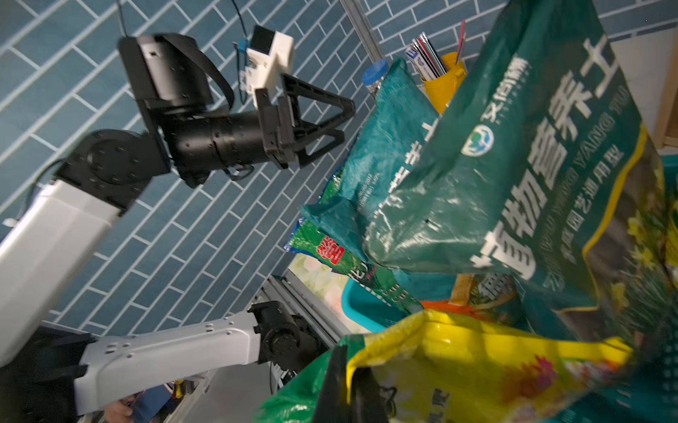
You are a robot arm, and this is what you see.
For the surface at (273, 142) versus the surface at (470, 265), the deeper object is the surface at (273, 142).
The surface at (543, 172) sits 149 mm from the camera.
The nearer to the camera, of the surface at (614, 15) and the surface at (498, 294), is the surface at (498, 294).
